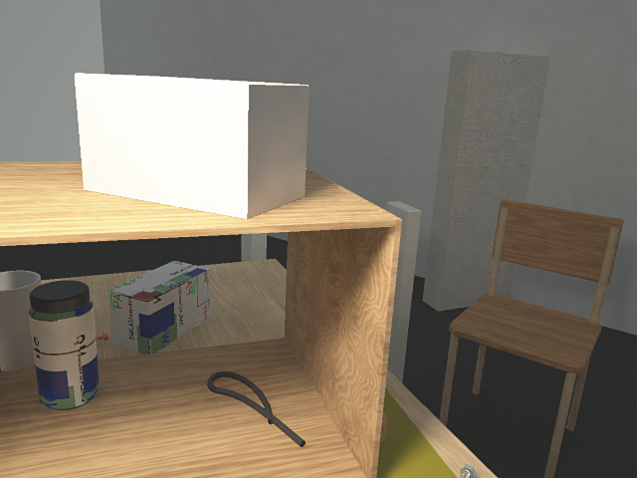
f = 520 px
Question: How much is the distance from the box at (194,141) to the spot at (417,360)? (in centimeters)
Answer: approximately 228.0 centimeters

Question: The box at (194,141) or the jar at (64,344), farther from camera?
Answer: the jar

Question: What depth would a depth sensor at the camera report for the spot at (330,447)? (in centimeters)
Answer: approximately 51.5 centimeters

